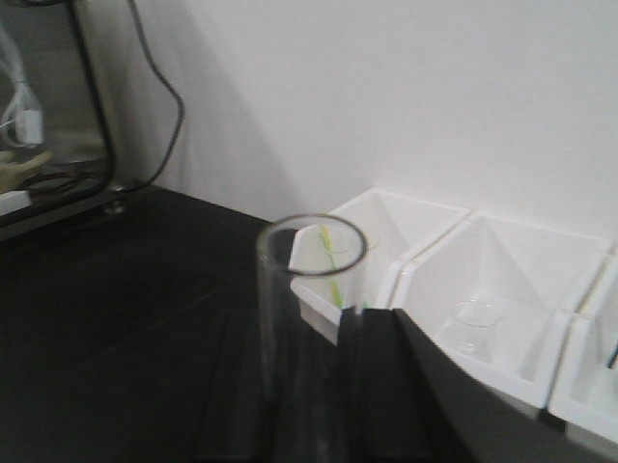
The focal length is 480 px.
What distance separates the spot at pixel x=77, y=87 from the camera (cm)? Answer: 86.9 cm
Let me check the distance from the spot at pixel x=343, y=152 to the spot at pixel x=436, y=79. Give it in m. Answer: 0.191 m
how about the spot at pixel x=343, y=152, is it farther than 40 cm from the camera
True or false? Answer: True
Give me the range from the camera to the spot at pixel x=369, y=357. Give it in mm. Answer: 95 mm
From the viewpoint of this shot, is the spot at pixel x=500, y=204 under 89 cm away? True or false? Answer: True
